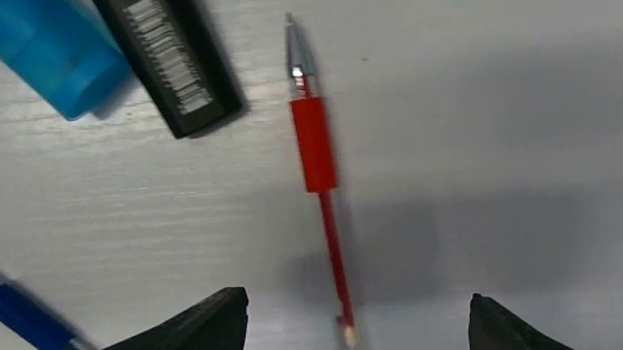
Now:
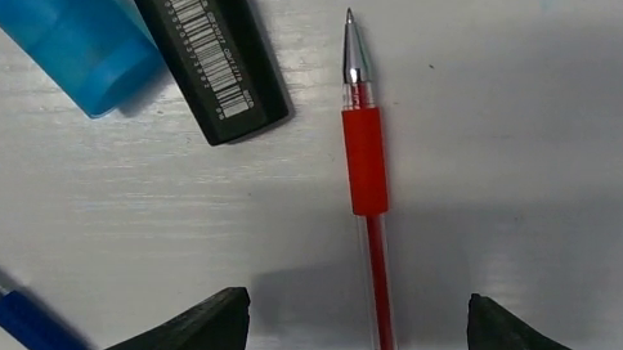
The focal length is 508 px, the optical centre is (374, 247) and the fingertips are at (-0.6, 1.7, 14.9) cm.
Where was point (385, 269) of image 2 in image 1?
[338, 239]
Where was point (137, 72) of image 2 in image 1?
[106, 78]
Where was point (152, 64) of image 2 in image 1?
[120, 71]
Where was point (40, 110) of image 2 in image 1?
[21, 118]
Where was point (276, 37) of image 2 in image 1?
[227, 42]
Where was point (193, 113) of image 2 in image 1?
[159, 111]
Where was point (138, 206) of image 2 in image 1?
[114, 199]
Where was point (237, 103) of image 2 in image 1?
[196, 100]
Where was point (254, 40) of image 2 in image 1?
[207, 44]
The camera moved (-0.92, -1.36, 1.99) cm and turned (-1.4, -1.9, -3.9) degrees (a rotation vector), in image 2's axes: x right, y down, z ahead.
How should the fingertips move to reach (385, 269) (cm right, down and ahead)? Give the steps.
Match in image 1: (338, 239)
Lens distortion: small
With the camera's turn undone = (338, 239) rotated by (1.4, 1.9, 3.9) degrees = (356, 225)
Disparity in y = 225 - 269 = -44 px
Pixels from centre = 225 - 247 = -22 px
Depth = (focal length * move down - pixels from centre * move ahead) / disparity = (508 * (-1.36) - (-22) * 1.99) / (-44) = (-690.88 - (-43.78)) / (-44) = -647.1 / (-44) = 14.7 cm
Right of the camera = (x - centre x) * depth / focal length = (385 - 374) * 14.7 / 508 = 0.3 cm
Down from the camera = (y - centre y) * depth / focal length = (269 - 247) * 14.7 / 508 = 0.6 cm
From the fingertips = (right, down, depth) - fingertips = (0.3, 0.6, 14.7) - (-0.6, 1.7, 14.9) = (0.9, -1.1, -0.2) cm
Would the fingertips close on that exact spot? maybe
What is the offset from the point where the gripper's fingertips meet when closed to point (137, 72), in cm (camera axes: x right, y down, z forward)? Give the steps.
Match in image 1: (106, 78)
Lens distortion: small
With the camera's turn undone = (106, 78) rotated by (1.4, 1.9, 3.9) degrees = (137, 50)
Disparity in y = 50 - 72 = -22 px
Pixels from centre = 50 - 247 = -197 px
Depth = (focal length * move down - pixels from centre * move ahead) / disparity = (508 * (-1.36) - (-197) * 1.99) / (-22) = (-690.88 - (-392.03)) / (-22) = -298.85 / (-22) = 13.6 cm
Right of the camera = (x - centre x) * depth / focal length = (137 - 374) * 13.6 / 508 = -6.3 cm
Down from the camera = (y - centre y) * depth / focal length = (72 - 247) * 13.6 / 508 = -4.7 cm
From the fingertips = (right, down, depth) - fingertips = (-6.3, -4.7, 13.6) - (-0.6, 1.7, 14.9) = (-5.7, -6.4, -1.3) cm
Would the fingertips close on that exact spot? no
